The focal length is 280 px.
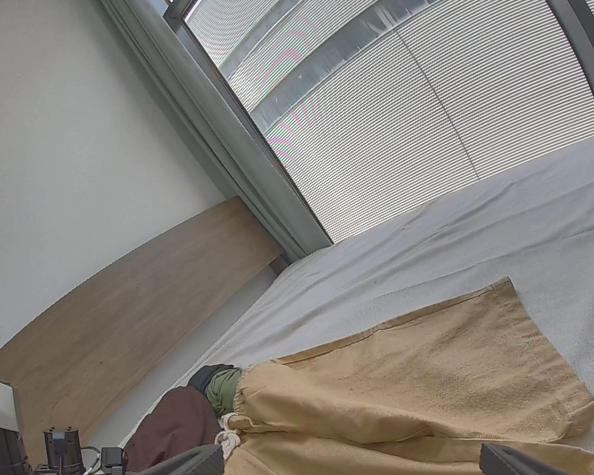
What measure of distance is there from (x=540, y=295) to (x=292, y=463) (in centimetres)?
34.2

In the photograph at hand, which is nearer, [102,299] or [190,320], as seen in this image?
[102,299]

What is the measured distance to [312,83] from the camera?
1248 millimetres

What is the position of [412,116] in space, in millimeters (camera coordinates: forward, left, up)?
(1082, -449, 513)

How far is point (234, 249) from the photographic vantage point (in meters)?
1.36

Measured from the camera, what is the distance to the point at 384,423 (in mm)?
179

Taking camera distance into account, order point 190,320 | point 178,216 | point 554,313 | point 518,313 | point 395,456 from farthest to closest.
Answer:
point 178,216, point 190,320, point 518,313, point 554,313, point 395,456

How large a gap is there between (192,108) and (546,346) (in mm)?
1616

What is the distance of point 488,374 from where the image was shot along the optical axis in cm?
19.4

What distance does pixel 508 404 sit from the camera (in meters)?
0.15

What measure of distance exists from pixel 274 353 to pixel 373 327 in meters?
0.27

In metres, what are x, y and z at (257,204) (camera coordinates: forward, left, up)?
(1.460, 0.200, 0.168)

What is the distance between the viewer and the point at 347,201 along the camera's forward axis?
1370 mm

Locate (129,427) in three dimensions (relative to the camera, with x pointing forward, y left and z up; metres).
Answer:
(0.749, 0.597, -0.588)

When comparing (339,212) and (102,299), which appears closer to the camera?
(102,299)

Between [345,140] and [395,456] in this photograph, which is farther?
[345,140]

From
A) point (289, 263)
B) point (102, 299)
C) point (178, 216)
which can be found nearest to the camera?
point (102, 299)

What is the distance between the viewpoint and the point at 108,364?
79.9 centimetres

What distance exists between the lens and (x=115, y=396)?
2.485ft

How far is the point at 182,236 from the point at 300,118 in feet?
2.48

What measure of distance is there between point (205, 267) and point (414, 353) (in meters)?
1.08

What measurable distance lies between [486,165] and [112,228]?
152.5 centimetres

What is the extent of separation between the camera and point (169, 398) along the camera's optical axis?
55.0cm
